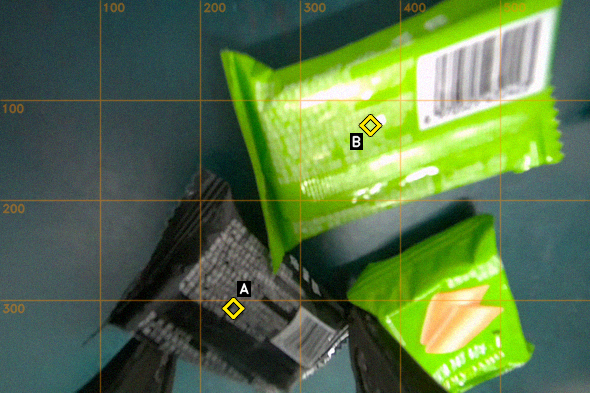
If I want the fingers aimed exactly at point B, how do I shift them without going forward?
right by 2.3 cm, then up by 7.5 cm

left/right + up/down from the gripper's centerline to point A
left by 0.9 cm, then up by 2.6 cm

